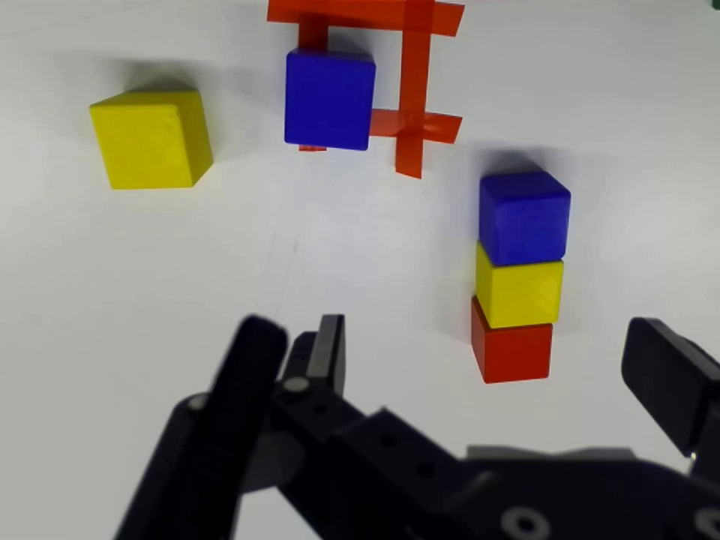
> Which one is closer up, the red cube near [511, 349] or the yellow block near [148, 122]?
yellow block
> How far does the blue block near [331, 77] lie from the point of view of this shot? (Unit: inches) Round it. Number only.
11
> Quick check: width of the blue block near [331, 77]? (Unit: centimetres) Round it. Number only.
5
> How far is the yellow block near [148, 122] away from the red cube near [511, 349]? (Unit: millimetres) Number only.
284
